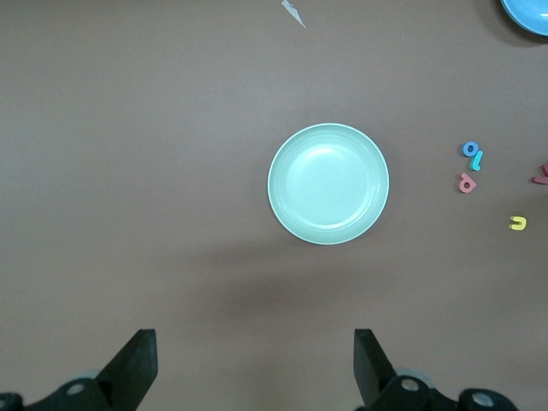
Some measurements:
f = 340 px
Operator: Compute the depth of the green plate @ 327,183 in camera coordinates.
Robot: 56.1 centimetres
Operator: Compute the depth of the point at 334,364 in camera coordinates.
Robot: 60.5 centimetres
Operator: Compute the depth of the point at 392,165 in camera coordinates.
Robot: 56.3 centimetres
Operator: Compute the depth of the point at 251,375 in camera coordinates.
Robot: 60.7 centimetres
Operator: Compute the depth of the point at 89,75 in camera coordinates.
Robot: 54.6 centimetres
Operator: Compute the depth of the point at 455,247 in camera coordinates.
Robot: 58.0 centimetres
